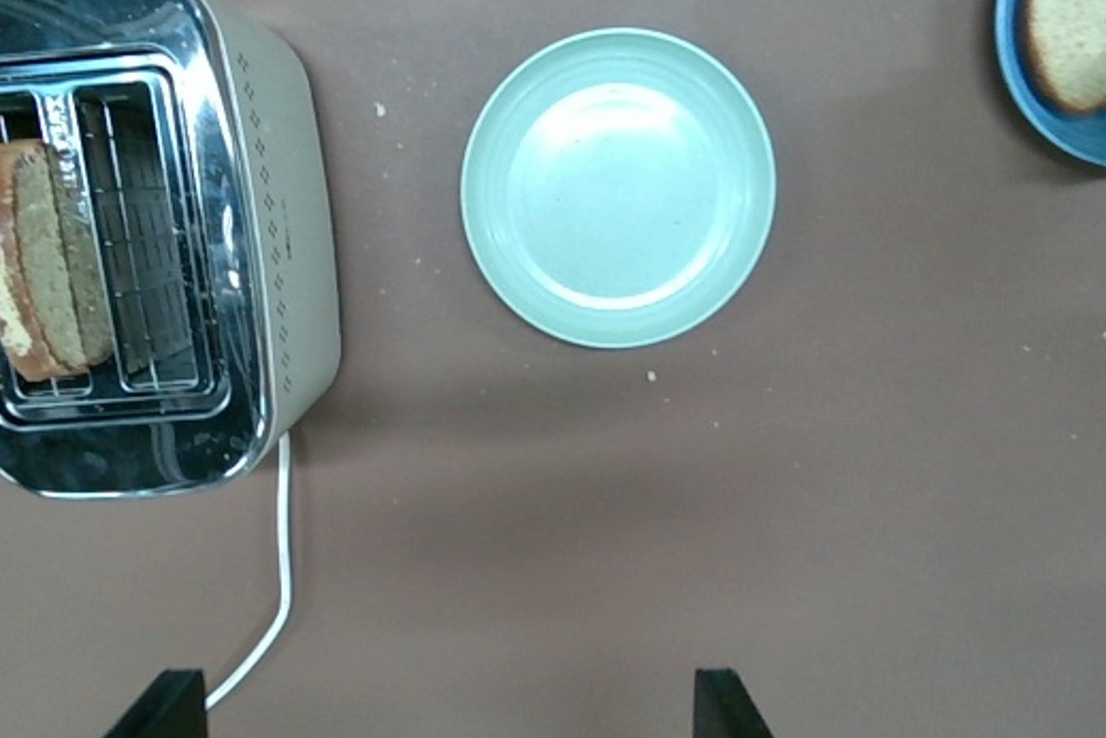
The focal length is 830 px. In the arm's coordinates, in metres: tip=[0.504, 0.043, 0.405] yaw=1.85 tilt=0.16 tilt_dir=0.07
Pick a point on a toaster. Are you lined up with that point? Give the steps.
Toaster: at (169, 103)
Where the gripper would land: (510, 317)
Offset right in the image: about -0.144 m
Offset up in the image: about 0.131 m
Image right, in the arm's axes = (cos(yaw), sin(yaw)) = (cos(1.85), sin(1.85)) = (-0.276, 0.961)
Image up, in the arm's axes = (-sin(yaw), cos(yaw)) = (-0.961, -0.276)
Move = offset right * image right + offset up * image up = -0.144 * (-0.276, 0.961) + 0.131 * (-0.961, -0.276) = (-0.086, -0.175) m
New position = tip + move = (0.504, 0.043) + (-0.086, -0.175) = (0.418, -0.132) m
Length of the move = sqrt((-0.086)^2 + (-0.175)^2) = 0.195 m
Lined up (within 0.02 m)? 0.195 >= 0.02, so no
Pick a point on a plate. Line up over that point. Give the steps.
Plate: at (619, 161)
Where the gripper would land: (510, 317)
Offset right in the image: about 0.072 m
Offset up in the image: about 0.102 m
Image right, in the arm's axes = (cos(yaw), sin(yaw)) = (cos(1.85), sin(1.85)) = (-0.276, 0.961)
Image up, in the arm's axes = (-sin(yaw), cos(yaw)) = (-0.961, -0.276)
Move = offset right * image right + offset up * image up = 0.072 * (-0.276, 0.961) + 0.102 * (-0.961, -0.276) = (-0.118, 0.041) m
New position = tip + move = (0.504, 0.043) + (-0.118, 0.041) = (0.386, 0.084) m
Length of the move = sqrt((-0.118)^2 + 0.041^2) = 0.125 m
Lined up before moving (within 0.02 m)? 0.125 >= 0.02, so no
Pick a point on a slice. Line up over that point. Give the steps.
Slice: at (33, 246)
Where the gripper would land: (510, 317)
Offset right in the image: about -0.194 m
Offset up in the image: about 0.071 m
Image right, in the arm's axes = (cos(yaw), sin(yaw)) = (cos(1.85), sin(1.85)) = (-0.276, 0.961)
Image up, in the arm's axes = (-sin(yaw), cos(yaw)) = (-0.961, -0.276)
Move = offset right * image right + offset up * image up = -0.194 * (-0.276, 0.961) + 0.071 * (-0.961, -0.276) = (-0.015, -0.206) m
New position = tip + move = (0.504, 0.043) + (-0.015, -0.206) = (0.489, -0.163) m
Length of the move = sqrt((-0.015)^2 + (-0.206)^2) = 0.207 m
Lined up before moving (within 0.02 m)? 0.207 >= 0.02, so no
